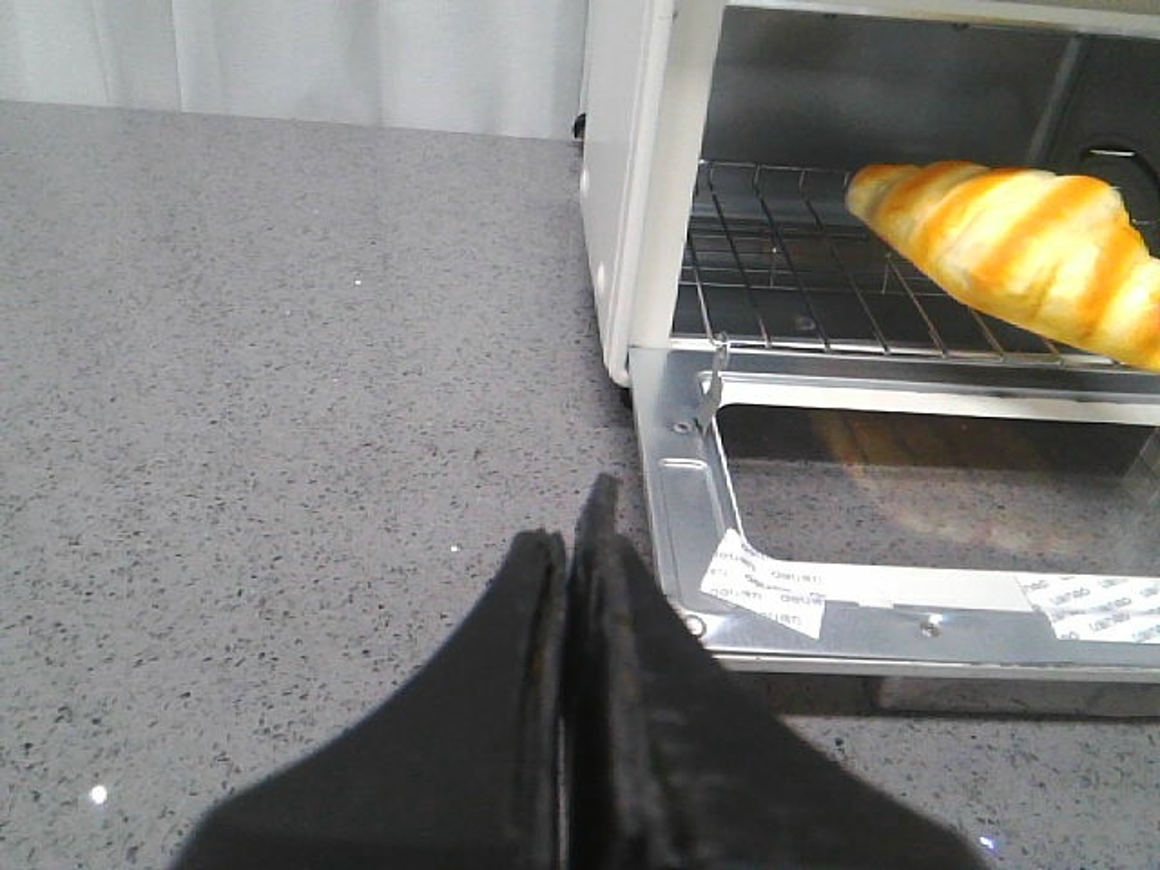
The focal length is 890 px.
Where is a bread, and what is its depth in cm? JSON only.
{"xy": [1041, 249], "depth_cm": 34.3}
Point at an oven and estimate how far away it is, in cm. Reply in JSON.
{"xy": [903, 488], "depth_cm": 38.7}
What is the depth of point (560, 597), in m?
0.109
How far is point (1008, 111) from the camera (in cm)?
55.2
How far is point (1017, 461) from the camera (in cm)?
40.9
